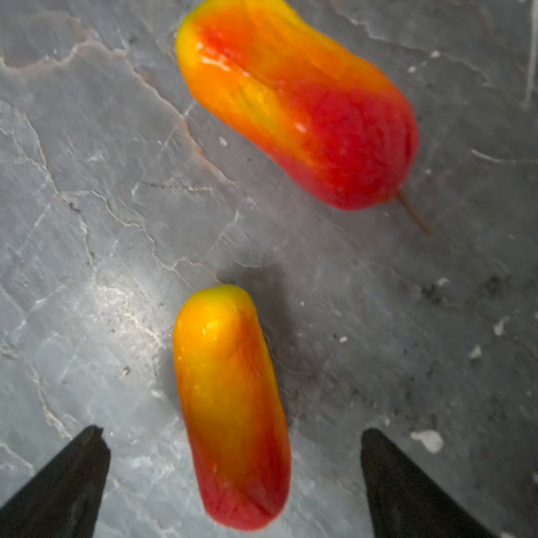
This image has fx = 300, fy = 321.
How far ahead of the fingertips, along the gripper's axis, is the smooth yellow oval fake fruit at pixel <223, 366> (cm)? 0.9 centimeters
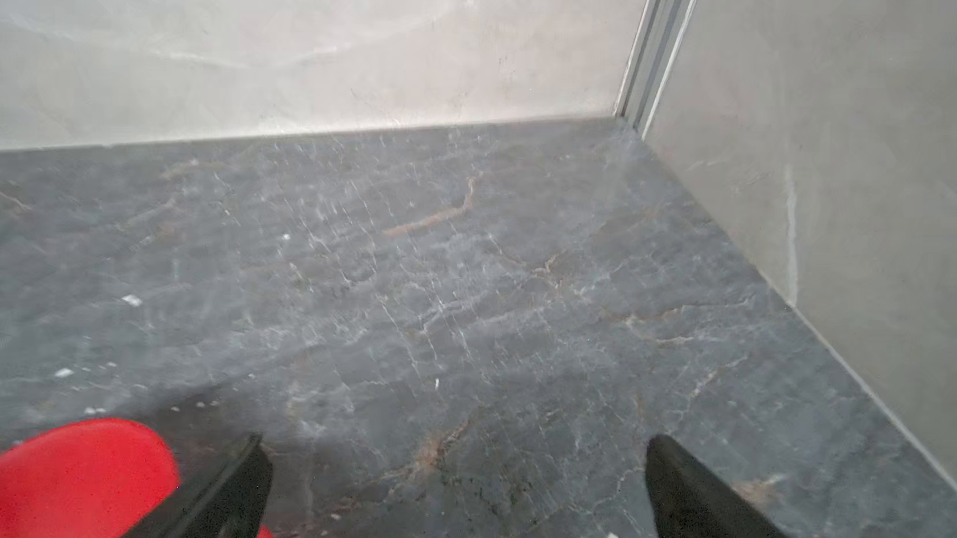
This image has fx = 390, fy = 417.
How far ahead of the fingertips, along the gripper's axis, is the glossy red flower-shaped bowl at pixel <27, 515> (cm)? 2.4 centimeters
